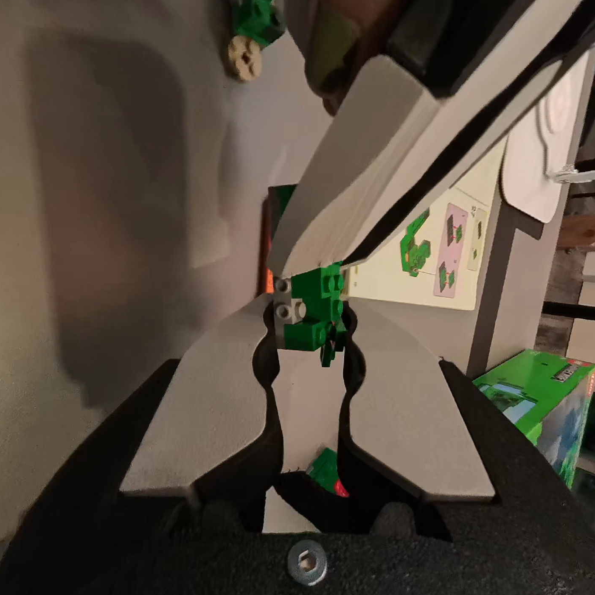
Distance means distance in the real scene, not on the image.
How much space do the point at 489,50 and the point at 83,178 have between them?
129 mm

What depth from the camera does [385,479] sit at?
62 mm

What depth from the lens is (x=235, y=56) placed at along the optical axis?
156mm

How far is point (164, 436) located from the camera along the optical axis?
0.07m

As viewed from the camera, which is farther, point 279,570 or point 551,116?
point 551,116

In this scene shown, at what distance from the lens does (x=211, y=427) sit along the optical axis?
7.3 centimetres

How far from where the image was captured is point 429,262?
26.9 centimetres

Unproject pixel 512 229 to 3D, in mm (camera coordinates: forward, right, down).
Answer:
(360, 228, -70)

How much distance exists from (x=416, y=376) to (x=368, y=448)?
2.7cm

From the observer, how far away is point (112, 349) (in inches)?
5.48

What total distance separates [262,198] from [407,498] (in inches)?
5.80

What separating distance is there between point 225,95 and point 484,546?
0.580ft

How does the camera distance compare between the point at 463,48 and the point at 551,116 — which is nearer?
the point at 463,48

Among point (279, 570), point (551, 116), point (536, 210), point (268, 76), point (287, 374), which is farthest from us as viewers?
point (536, 210)

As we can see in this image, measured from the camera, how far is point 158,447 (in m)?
0.07

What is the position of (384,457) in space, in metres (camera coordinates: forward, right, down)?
(0.065, 0.017, 0.032)

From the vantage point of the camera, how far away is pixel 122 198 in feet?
0.45

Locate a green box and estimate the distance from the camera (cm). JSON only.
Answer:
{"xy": [543, 403], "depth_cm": 29.2}
